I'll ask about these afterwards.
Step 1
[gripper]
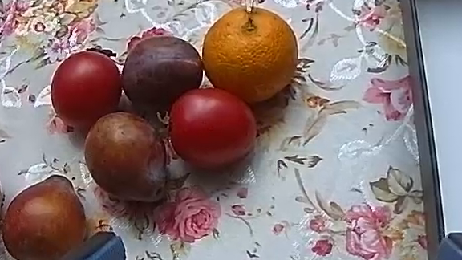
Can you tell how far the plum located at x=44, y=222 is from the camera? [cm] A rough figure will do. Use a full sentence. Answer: Measured from the camera, the plum located at x=44, y=222 is 22 cm away.
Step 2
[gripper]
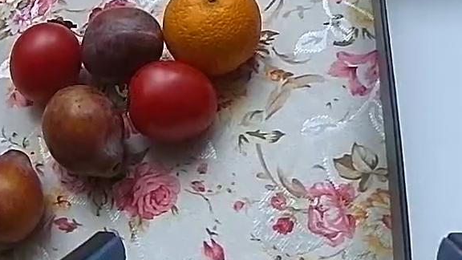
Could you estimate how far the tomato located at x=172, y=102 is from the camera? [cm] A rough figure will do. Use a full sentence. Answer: Measured from the camera, the tomato located at x=172, y=102 is 24 cm away.
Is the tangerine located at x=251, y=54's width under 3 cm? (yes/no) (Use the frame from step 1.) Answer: No.
